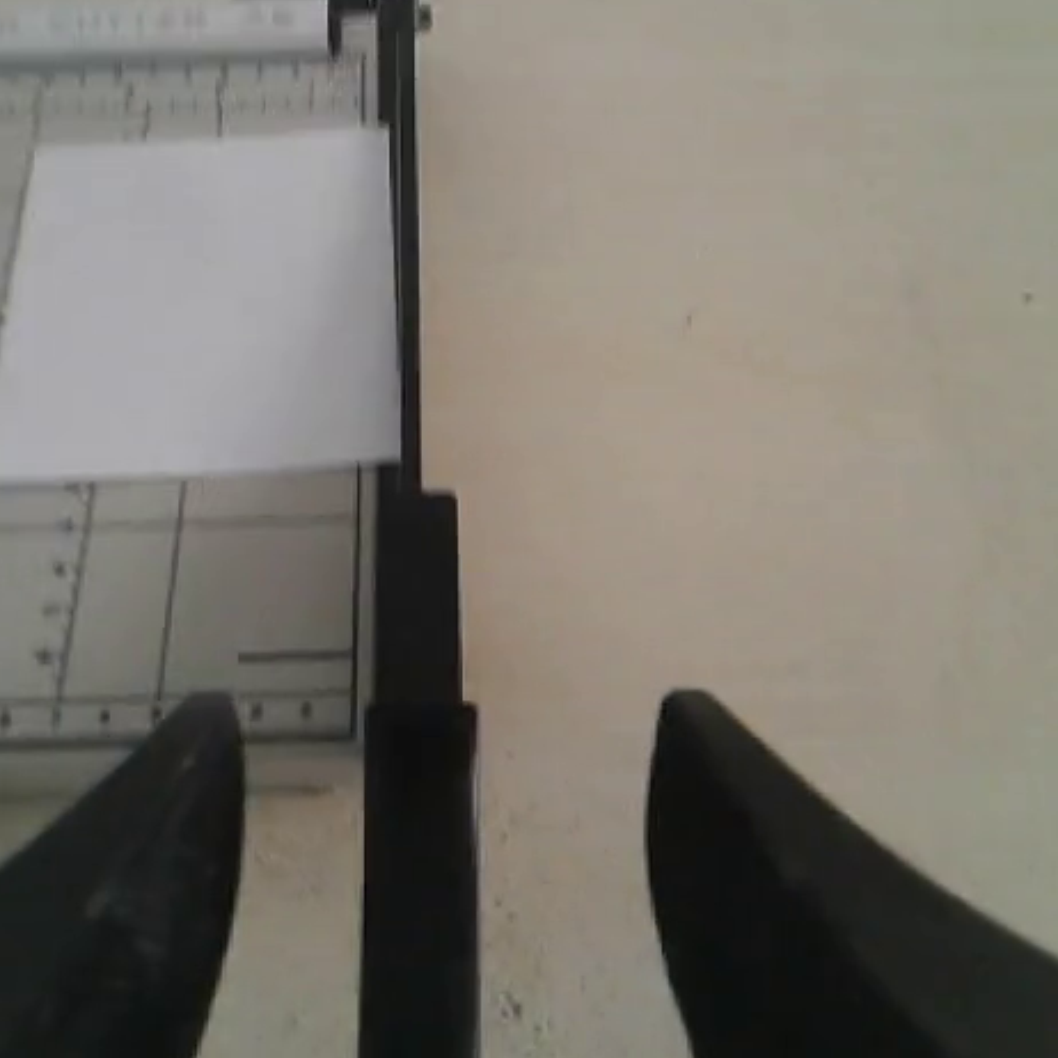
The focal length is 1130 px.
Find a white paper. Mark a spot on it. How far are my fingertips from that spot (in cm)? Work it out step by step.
Where the fingertips would meet: at (448, 771), depth ≈ 12.0 cm
White paper: at (200, 317), depth ≈ 28.0 cm
Ahead = object depth - fingertip depth = 28.0 - 12.0 = 16.0 cm
Right of the fingertips ≈ -6.2 cm
Down from the fingertips ≈ -7.0 cm
Straight-line distance = sqrt(ahead^2 + right^2 + down^2) = sqrt(16.0^2 + (-6.2)^2 + (-7.0)^2) = 18.5 cm
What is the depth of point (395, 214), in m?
0.293
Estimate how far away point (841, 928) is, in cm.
7.5
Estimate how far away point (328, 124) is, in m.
0.312
